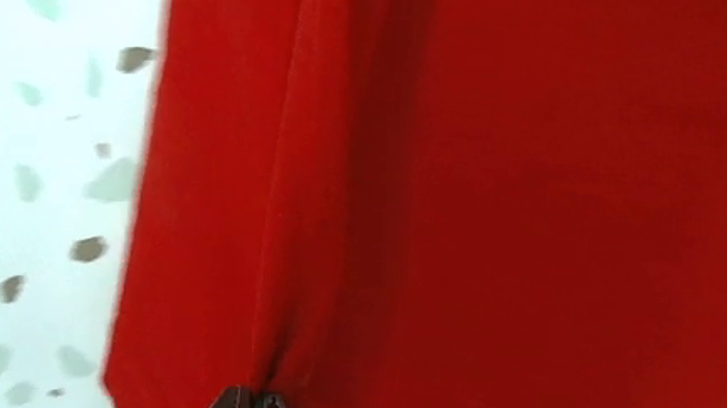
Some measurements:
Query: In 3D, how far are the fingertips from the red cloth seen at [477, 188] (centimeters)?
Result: 8.6
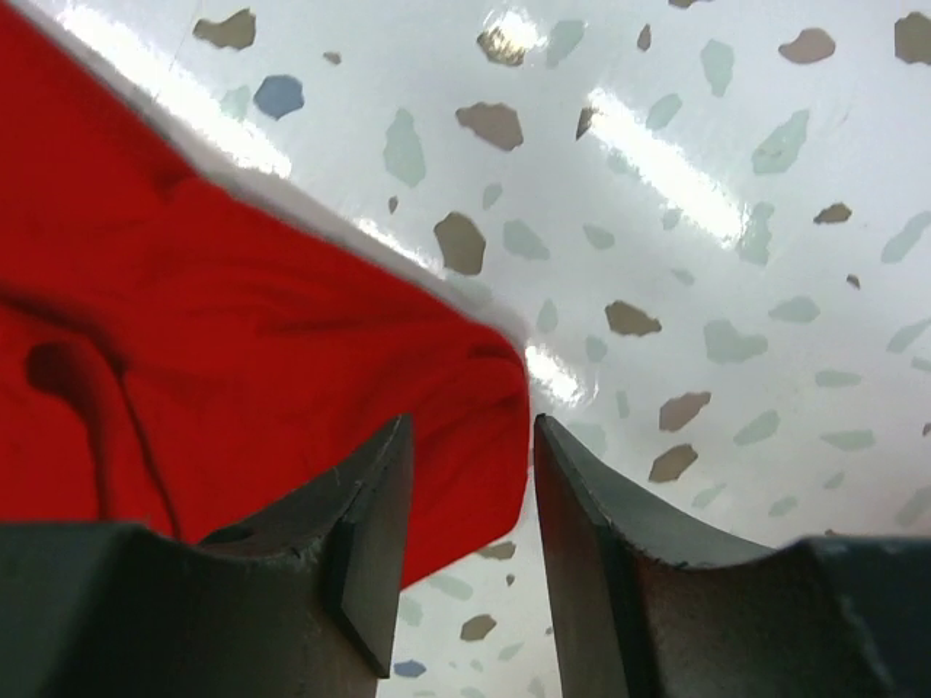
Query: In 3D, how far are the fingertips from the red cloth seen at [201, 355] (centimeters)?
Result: 11.4
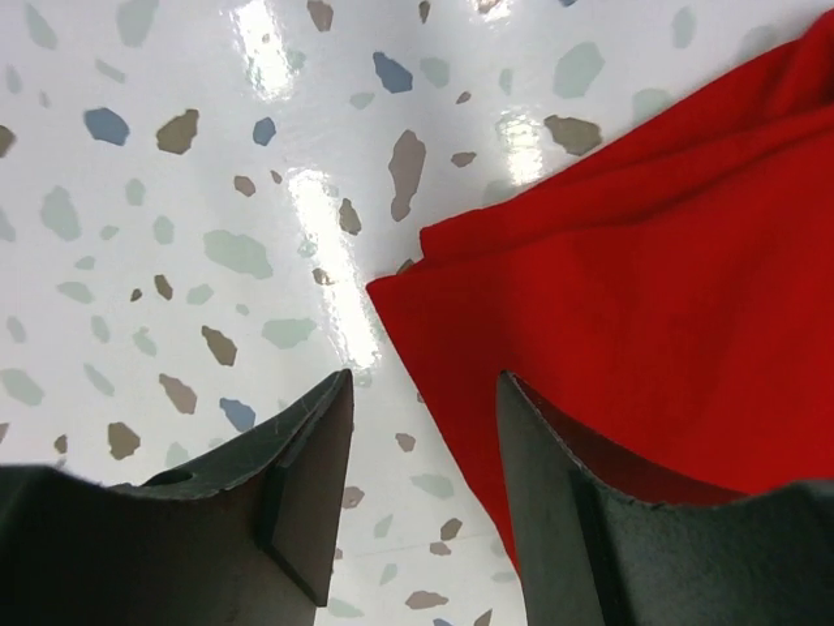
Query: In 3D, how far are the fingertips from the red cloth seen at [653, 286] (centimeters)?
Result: 9.1
